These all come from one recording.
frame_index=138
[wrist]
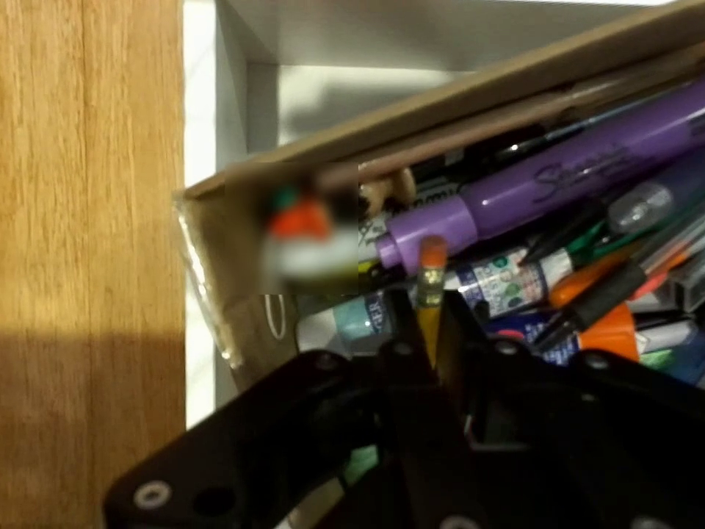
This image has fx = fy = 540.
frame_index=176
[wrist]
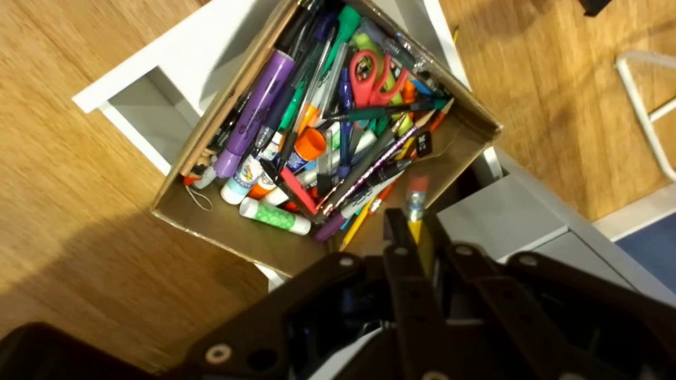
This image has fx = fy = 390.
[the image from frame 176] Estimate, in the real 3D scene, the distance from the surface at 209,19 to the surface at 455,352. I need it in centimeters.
34.4 cm
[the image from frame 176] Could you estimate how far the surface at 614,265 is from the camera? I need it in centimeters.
31.6 cm
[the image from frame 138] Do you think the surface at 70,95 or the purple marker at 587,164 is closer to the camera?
The purple marker at 587,164
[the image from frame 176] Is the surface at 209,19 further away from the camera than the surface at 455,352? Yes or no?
Yes
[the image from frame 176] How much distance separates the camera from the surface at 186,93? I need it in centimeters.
48.1 cm
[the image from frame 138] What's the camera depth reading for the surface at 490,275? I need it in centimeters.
18.0 cm
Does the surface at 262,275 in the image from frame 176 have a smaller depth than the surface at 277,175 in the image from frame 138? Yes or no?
No
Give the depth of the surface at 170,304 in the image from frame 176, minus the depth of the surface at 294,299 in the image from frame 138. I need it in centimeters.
92.2 cm
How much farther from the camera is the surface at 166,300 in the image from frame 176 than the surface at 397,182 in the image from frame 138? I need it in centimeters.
93.6 cm
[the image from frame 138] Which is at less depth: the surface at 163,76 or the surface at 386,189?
The surface at 386,189
